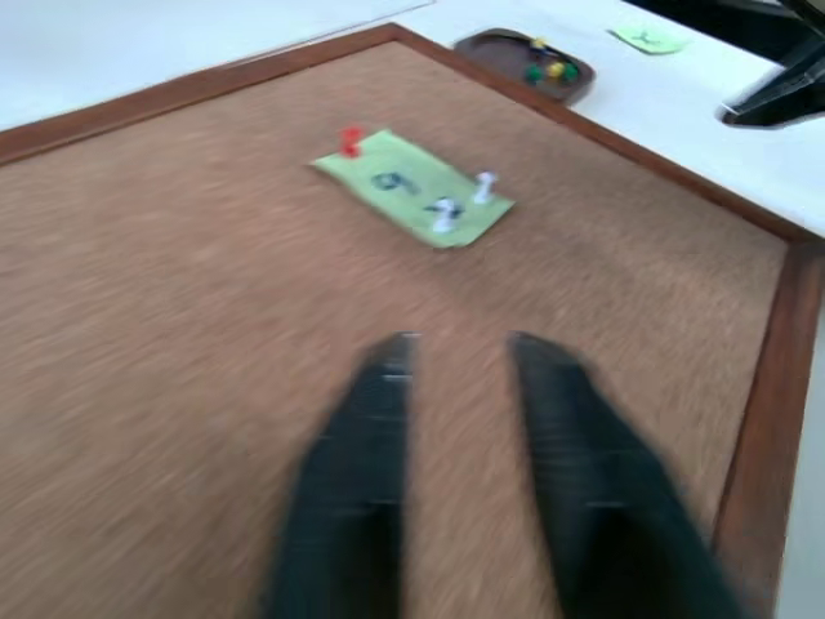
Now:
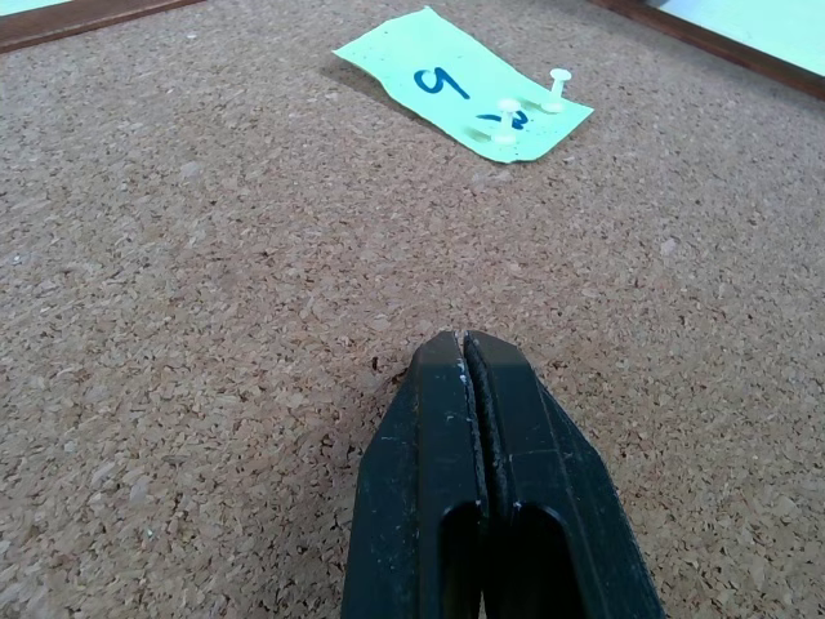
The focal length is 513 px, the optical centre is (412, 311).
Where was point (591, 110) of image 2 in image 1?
[511, 202]
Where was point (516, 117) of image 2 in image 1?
[452, 209]
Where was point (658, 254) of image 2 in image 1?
[553, 320]
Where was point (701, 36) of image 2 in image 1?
[601, 135]
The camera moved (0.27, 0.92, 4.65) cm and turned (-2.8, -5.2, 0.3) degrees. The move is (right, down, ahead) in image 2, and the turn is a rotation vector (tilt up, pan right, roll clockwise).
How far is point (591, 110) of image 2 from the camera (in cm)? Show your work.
In image 1: (511, 202)
Lens distortion: small
Without the rotation = (511, 202) rotated by (2.8, 5.2, -0.3) degrees = (561, 172)
Shift in y = 172 − 110 = 62 px
Pixels from centre = 172 − 311 = -139 px
Depth = (focal length × move down − pixels from centre × move ahead) ÷ shift = (513 × 0.92 − (-139) × 4.65) ÷ 62 = (471.96 − (-646.35)) ÷ 62 = 1118.31 ÷ 62 = 18.0 cm
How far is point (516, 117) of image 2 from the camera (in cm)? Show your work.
In image 1: (452, 209)
Lens distortion: small
Without the rotation = (452, 209) rotated by (2.8, 5.2, -0.3) degrees = (499, 181)
Shift in y = 181 − 117 = 64 px
Pixels from centre = 181 − 311 = -130 px
Depth = (focal length × move down − pixels from centre × move ahead) ÷ shift = (513 × 0.92 − (-130) × 4.65) ÷ 64 = (471.96 − (-604.5)) ÷ 64 = 1076.46 ÷ 64 = 16.8 cm
